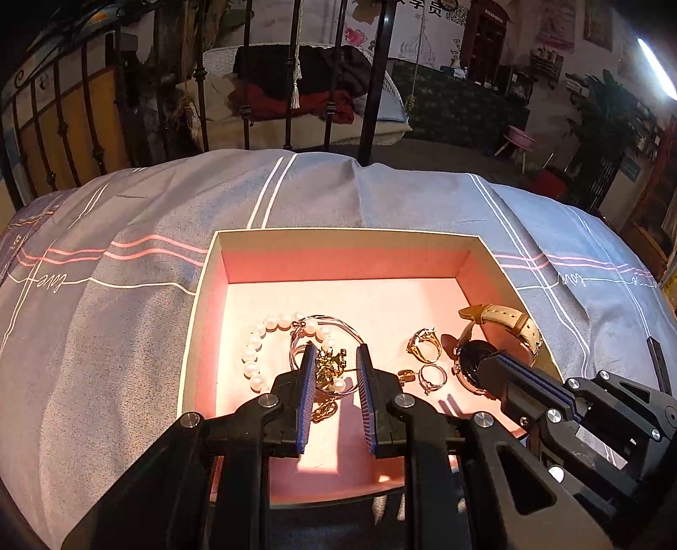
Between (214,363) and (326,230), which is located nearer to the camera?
(214,363)

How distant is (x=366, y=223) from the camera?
246 mm

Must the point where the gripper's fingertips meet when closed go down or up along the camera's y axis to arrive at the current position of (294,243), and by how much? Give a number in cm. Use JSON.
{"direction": "up", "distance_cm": 6.2}

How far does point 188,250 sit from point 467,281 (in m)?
0.237

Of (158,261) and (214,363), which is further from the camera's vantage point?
(158,261)

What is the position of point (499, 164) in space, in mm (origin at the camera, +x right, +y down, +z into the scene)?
(1618, -1211, 2045)

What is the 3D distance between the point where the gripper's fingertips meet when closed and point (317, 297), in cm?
6.4

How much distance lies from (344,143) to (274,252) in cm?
113.0

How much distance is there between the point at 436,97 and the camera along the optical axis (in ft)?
5.693

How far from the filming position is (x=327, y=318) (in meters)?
0.174

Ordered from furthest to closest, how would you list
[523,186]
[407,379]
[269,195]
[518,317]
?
[523,186] → [269,195] → [407,379] → [518,317]

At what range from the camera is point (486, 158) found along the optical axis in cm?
209.5

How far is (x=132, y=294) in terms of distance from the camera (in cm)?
15.7

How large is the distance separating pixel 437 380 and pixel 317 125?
116.1 centimetres

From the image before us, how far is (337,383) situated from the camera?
0.144 metres

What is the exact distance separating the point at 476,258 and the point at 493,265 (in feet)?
0.068

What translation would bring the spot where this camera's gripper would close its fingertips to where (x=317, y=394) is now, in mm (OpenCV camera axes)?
(-11, 27, 8)

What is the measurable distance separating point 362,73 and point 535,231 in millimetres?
1386

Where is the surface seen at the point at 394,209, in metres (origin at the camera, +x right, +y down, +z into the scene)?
(0.061, -0.082, 0.270)

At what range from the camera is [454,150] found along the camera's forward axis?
201.5cm

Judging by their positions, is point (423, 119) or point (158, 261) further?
point (423, 119)

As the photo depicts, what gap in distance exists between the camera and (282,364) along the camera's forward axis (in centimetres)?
14.9

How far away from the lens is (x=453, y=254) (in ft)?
0.650

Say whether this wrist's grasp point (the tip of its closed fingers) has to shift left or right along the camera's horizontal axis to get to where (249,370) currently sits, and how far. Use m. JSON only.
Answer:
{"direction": "left", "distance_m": 0.052}

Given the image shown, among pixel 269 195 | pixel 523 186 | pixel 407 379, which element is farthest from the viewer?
pixel 523 186

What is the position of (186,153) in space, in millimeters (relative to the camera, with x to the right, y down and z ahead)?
(-760, -659, 1022)

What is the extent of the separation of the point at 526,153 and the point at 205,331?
126.31 inches
